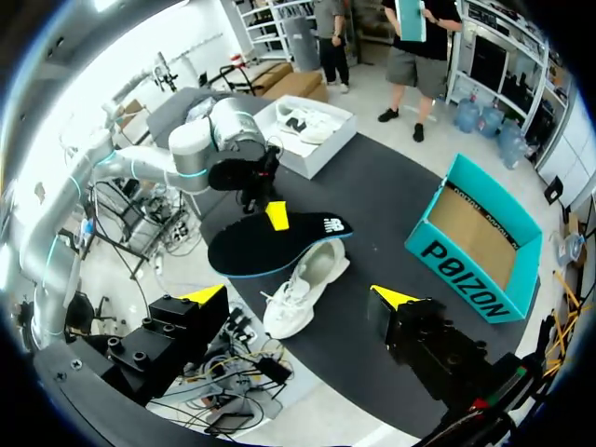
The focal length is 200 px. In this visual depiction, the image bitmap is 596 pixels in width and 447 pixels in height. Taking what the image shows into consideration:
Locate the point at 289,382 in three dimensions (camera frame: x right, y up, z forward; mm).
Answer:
(-62, -963, 871)

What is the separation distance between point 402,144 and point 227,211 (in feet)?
5.685

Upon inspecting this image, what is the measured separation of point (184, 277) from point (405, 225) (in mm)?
1692

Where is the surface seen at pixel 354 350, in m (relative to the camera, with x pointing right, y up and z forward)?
(0.135, -0.324, 0.395)

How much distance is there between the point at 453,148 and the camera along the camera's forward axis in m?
1.479

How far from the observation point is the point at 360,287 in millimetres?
465

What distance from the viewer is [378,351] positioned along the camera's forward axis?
379mm

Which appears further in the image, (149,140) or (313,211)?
(149,140)

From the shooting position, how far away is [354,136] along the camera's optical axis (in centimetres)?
70.2

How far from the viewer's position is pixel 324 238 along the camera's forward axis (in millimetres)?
297

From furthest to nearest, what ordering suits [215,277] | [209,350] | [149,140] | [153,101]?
1. [149,140]
2. [153,101]
3. [215,277]
4. [209,350]

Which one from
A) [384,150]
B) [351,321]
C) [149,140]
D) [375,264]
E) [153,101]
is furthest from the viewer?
[149,140]

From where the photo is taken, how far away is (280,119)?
74.9cm

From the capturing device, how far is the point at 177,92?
1883 mm

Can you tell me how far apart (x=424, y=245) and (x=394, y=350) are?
0.414 metres

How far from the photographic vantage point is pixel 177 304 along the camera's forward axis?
71 mm

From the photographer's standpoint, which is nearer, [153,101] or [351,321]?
[351,321]

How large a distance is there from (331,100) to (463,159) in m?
2.242

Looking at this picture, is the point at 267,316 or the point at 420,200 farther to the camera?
the point at 420,200

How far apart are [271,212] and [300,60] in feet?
11.980

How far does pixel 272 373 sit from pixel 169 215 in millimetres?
1722

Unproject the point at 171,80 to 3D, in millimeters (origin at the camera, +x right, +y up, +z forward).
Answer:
(-991, 1079, 997)

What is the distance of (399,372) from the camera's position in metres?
0.337
